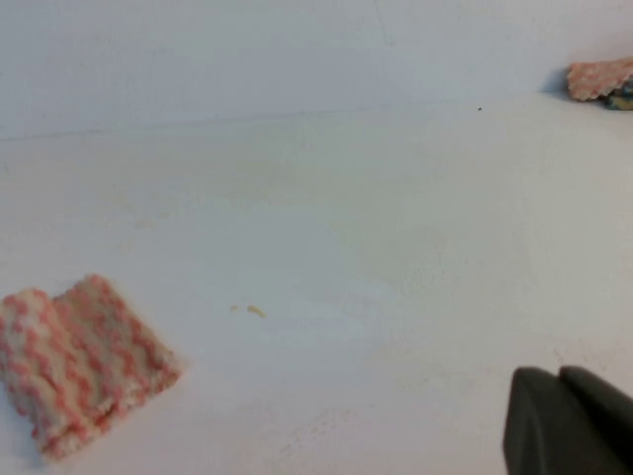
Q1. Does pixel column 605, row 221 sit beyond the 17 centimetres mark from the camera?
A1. yes

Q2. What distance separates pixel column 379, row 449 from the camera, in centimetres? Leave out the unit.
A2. 25.9

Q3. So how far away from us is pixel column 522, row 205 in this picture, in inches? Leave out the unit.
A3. 16.2

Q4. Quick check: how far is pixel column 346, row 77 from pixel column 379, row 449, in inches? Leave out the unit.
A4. 14.0

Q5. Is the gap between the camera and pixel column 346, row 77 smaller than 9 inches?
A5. no

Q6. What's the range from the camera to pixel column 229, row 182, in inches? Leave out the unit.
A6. 17.6

